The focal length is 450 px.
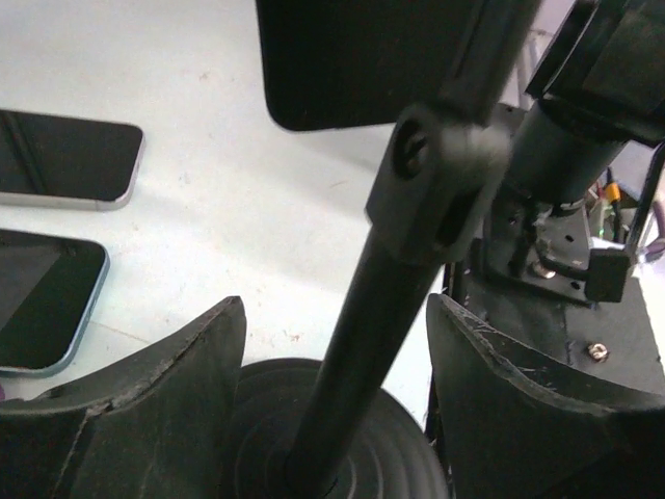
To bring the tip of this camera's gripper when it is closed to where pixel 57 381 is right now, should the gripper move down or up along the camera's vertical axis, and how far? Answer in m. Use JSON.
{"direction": "down", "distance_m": 0.038}

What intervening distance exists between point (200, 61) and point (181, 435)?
34.0 centimetres

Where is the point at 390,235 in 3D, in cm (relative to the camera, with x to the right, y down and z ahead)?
(1.1, -0.3, 8.6)

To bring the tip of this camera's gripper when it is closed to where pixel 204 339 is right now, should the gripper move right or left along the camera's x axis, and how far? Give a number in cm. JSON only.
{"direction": "left", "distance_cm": 3.0}

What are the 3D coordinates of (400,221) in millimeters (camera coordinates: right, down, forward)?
(13, -5, 84)

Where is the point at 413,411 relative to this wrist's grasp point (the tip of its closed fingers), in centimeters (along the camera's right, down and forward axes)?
(3.9, 5.9, 6.2)

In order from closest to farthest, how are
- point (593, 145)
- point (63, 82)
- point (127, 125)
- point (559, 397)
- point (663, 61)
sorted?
point (559, 397) → point (663, 61) → point (593, 145) → point (127, 125) → point (63, 82)

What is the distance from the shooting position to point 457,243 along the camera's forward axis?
0.09 m

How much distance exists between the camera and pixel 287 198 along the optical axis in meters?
0.28

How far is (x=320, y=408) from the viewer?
123mm

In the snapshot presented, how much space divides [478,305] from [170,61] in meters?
0.30

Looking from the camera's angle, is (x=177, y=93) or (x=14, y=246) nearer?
(x=14, y=246)

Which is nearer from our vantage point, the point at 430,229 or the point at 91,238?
the point at 430,229

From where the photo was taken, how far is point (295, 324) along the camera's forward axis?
0.23 m

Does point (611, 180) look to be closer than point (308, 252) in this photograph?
No

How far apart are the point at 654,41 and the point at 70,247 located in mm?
303

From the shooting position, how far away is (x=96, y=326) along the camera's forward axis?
8.20 inches

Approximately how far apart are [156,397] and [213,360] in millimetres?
33

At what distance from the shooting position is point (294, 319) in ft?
0.76

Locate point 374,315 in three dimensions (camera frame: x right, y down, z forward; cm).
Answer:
(0.9, 1.5, 10.0)

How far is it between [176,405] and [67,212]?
0.20 meters

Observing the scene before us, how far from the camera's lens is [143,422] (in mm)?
74

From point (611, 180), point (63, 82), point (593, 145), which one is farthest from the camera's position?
point (611, 180)

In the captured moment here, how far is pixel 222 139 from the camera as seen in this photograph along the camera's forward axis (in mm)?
308

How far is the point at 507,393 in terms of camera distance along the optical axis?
0.249ft

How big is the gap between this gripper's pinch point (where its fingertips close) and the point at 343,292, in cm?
9.7

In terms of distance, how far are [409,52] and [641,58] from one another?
0.562 ft
